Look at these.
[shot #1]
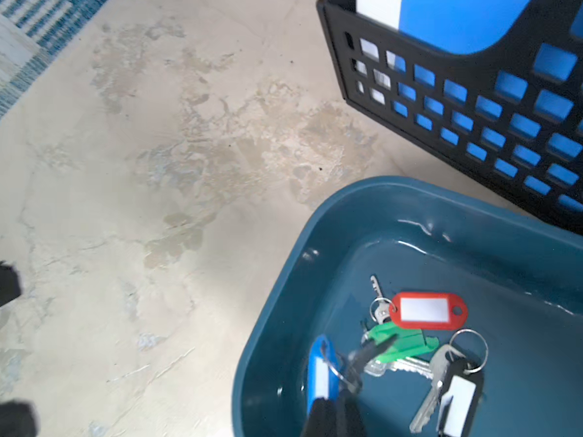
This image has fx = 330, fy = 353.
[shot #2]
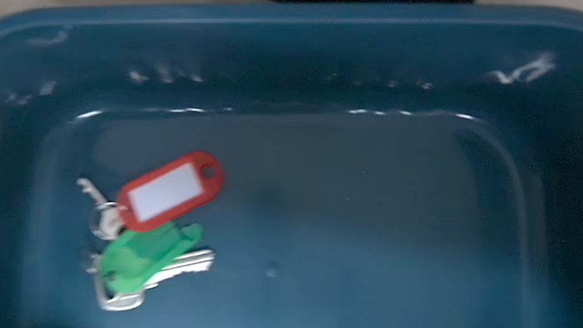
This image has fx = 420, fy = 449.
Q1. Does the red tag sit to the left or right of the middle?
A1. left

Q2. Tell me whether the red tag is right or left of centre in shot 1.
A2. right

